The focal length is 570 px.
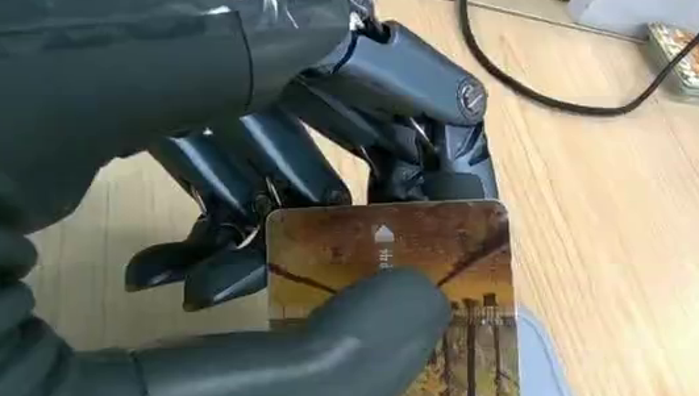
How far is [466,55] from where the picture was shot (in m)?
0.31

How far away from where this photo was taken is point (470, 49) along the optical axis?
1.021 ft

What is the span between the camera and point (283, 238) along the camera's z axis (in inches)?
5.31

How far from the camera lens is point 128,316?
0.596 feet

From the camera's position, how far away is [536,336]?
0.679ft

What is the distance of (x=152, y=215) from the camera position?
20.6cm
